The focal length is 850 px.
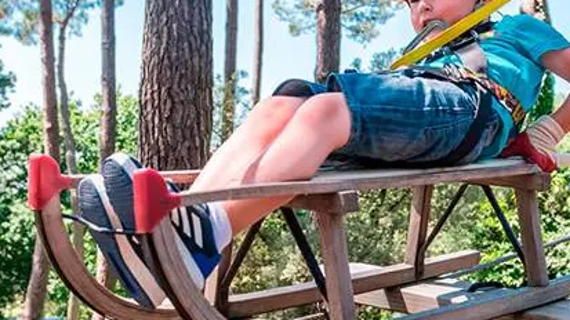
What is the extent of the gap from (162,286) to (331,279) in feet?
1.25

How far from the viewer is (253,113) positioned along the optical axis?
1750 millimetres

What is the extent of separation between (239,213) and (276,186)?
230 mm

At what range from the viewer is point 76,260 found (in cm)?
162

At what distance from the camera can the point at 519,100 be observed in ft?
6.91

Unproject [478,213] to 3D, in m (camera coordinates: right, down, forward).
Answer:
(2.18, 0.60, 9.51)

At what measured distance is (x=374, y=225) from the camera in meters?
8.43

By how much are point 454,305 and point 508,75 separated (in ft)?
1.91

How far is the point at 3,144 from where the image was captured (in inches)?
741

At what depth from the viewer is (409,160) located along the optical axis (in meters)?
1.85

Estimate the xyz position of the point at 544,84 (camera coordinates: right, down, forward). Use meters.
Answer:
(0.78, -0.23, 2.51)

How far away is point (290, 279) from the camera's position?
739 cm

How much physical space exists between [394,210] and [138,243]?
725 cm

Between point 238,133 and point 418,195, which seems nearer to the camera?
point 238,133

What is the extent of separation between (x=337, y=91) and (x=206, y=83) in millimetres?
3056

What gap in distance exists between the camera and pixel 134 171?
4.68ft

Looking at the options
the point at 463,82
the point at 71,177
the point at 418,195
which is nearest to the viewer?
the point at 71,177

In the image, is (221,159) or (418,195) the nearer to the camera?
(221,159)

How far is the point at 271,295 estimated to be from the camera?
2.14m

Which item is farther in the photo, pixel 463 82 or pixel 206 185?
pixel 463 82

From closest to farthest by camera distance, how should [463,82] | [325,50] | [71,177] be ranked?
[71,177]
[463,82]
[325,50]

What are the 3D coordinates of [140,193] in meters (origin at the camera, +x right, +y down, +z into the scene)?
(-0.23, 0.05, 1.38)

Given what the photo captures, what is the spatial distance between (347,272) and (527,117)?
981 millimetres
